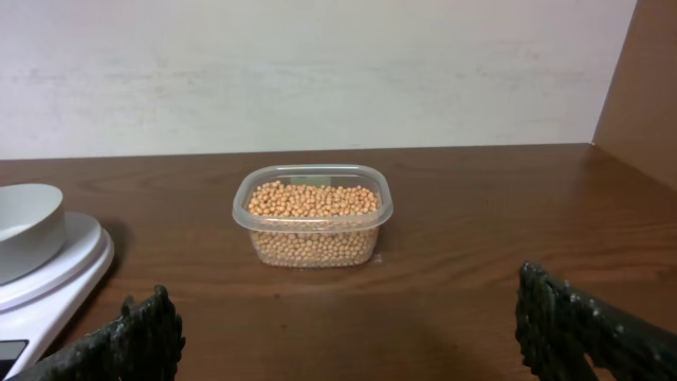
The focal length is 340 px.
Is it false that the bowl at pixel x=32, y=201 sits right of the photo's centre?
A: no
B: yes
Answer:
B
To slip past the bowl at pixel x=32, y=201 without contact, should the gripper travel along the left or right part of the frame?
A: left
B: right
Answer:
B
